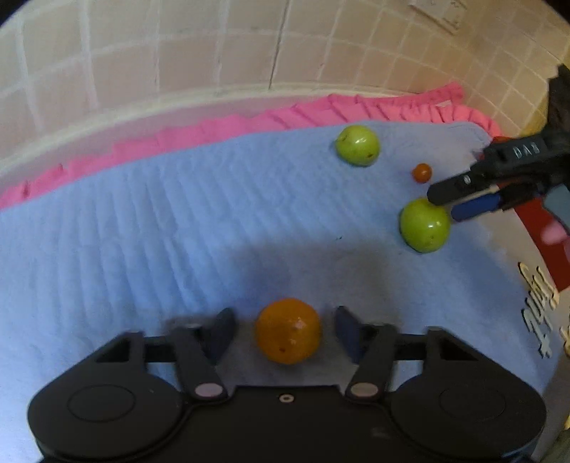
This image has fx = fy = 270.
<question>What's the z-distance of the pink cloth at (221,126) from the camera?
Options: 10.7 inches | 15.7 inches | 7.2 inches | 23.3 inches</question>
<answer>10.7 inches</answer>
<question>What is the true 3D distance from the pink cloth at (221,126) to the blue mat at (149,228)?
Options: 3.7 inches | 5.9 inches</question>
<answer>5.9 inches</answer>
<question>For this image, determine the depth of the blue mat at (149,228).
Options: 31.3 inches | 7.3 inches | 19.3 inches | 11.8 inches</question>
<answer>7.3 inches</answer>
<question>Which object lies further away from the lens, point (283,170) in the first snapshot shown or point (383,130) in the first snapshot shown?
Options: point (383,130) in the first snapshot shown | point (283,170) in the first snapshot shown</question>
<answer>point (383,130) in the first snapshot shown</answer>
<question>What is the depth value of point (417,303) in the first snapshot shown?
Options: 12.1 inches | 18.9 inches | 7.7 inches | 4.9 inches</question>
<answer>7.7 inches</answer>
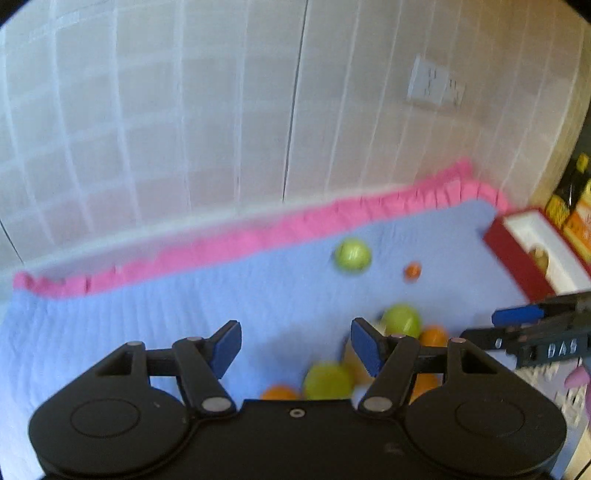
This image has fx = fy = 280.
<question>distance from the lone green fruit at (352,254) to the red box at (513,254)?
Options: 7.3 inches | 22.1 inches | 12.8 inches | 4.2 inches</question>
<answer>12.8 inches</answer>
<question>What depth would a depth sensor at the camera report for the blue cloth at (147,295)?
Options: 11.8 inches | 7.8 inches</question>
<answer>11.8 inches</answer>
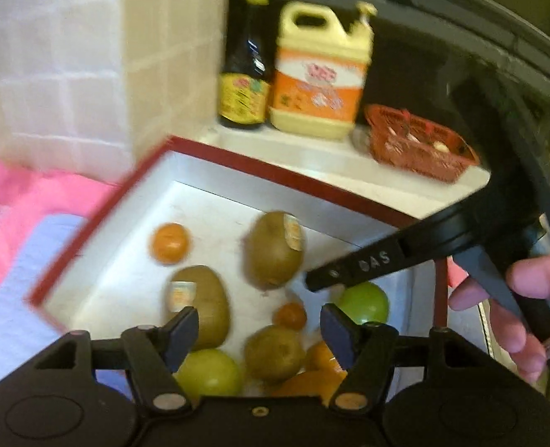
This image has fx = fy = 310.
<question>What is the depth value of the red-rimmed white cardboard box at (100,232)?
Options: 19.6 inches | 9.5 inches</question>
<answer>9.5 inches</answer>
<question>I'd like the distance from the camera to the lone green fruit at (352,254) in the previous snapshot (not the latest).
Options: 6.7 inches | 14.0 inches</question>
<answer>14.0 inches</answer>
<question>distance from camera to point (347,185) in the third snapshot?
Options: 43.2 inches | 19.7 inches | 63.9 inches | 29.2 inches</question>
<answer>19.7 inches</answer>
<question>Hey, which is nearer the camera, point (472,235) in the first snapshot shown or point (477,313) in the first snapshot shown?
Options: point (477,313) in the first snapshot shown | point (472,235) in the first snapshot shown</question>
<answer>point (477,313) in the first snapshot shown</answer>
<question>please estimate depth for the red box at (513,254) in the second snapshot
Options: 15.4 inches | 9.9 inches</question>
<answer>15.4 inches</answer>
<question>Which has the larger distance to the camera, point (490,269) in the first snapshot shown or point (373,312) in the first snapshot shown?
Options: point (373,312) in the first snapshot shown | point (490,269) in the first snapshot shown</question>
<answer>point (490,269) in the first snapshot shown</answer>
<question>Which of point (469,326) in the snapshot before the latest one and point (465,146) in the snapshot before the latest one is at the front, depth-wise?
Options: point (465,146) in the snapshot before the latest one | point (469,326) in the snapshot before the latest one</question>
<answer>point (469,326) in the snapshot before the latest one</answer>
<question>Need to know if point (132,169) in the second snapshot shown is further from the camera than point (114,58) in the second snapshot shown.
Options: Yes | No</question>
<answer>Yes</answer>
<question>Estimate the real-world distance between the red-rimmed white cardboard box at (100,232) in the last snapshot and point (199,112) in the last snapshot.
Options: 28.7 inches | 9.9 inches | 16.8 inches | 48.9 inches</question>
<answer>9.9 inches</answer>
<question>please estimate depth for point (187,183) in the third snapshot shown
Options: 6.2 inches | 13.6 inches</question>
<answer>13.6 inches</answer>
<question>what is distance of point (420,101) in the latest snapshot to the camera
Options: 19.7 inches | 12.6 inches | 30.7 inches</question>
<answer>19.7 inches</answer>
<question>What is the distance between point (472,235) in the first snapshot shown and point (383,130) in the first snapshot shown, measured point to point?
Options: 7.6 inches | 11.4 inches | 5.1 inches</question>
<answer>7.6 inches</answer>
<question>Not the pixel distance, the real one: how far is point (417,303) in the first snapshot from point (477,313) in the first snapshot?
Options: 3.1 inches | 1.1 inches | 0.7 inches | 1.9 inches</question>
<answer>3.1 inches</answer>
